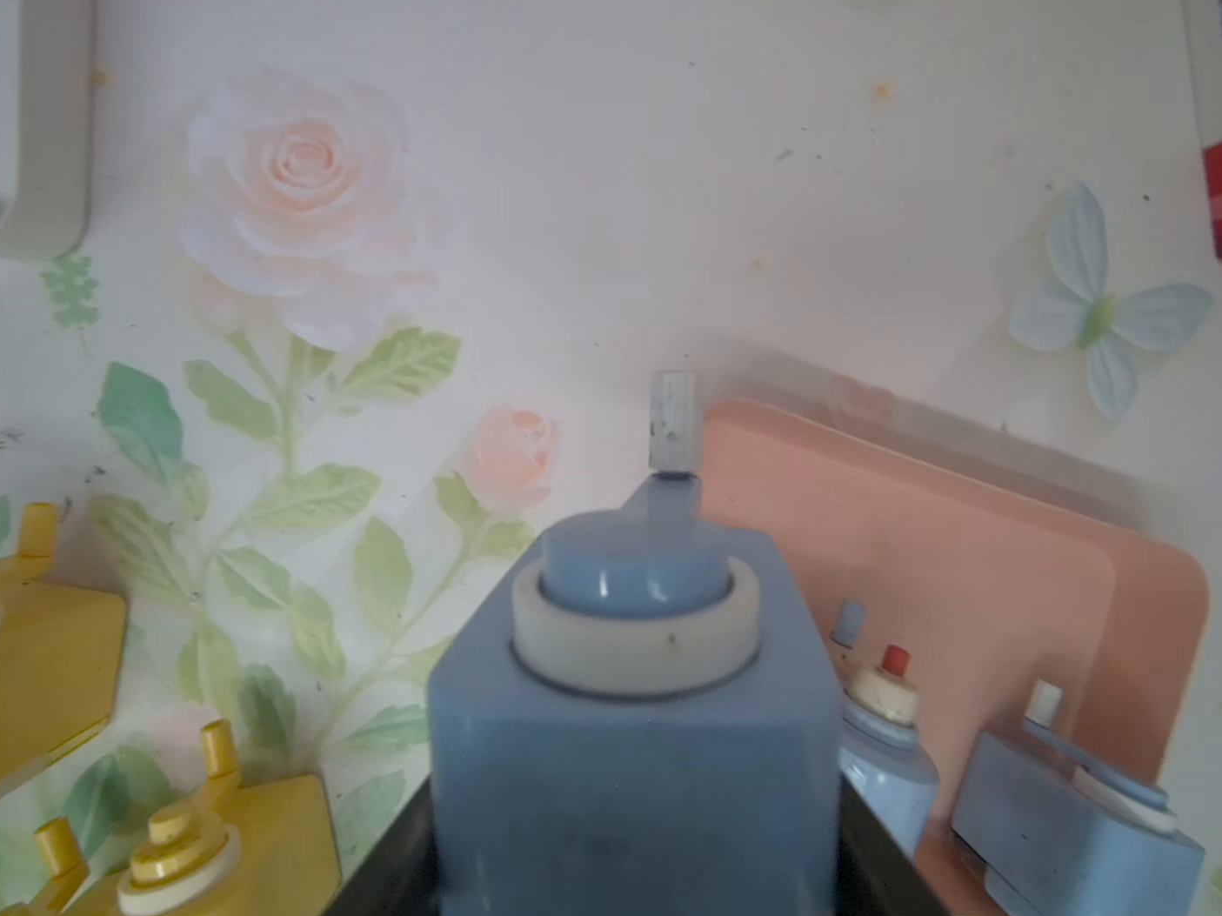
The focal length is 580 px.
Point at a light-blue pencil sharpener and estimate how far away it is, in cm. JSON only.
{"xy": [1091, 867], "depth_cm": 24.0}
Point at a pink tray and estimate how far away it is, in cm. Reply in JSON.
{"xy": [1016, 591], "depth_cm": 31.1}
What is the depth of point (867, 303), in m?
0.295
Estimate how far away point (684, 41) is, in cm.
27.7
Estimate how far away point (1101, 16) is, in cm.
29.9
